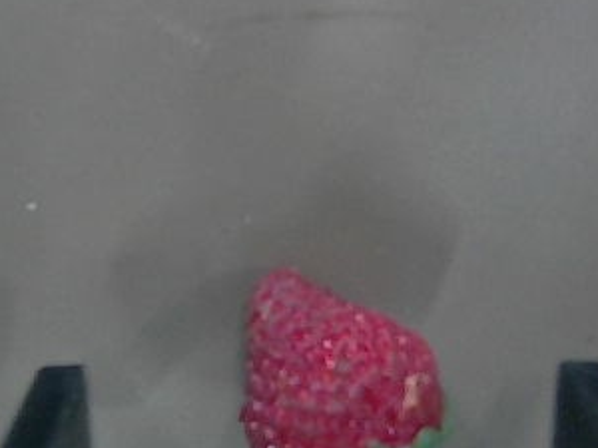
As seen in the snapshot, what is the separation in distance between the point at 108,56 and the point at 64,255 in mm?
34

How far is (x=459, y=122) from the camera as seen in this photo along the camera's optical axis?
0.144m

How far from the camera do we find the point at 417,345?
0.146 metres

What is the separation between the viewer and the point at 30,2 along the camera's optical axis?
126mm

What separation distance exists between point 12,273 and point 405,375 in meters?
0.063

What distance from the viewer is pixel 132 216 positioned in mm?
144

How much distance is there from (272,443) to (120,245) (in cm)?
3.8

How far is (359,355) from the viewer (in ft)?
0.456

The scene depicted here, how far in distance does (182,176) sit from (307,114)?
0.84 inches

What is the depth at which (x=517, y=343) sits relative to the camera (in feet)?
0.546

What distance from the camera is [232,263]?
0.150 meters

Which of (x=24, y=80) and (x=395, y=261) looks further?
(x=395, y=261)

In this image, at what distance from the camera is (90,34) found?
12.9cm

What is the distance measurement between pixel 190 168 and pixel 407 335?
0.138 feet

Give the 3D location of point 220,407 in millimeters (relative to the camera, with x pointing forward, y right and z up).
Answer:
(164, -14, -32)

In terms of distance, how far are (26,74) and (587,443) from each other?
0.097m

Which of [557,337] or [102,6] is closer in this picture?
[102,6]

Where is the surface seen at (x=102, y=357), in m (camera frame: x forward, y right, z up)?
(0.156, -0.033, -0.022)

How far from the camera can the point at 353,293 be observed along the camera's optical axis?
0.513 feet

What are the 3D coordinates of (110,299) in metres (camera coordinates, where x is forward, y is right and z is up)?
(0.150, -0.031, -0.012)

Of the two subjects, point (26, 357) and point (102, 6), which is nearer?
point (102, 6)
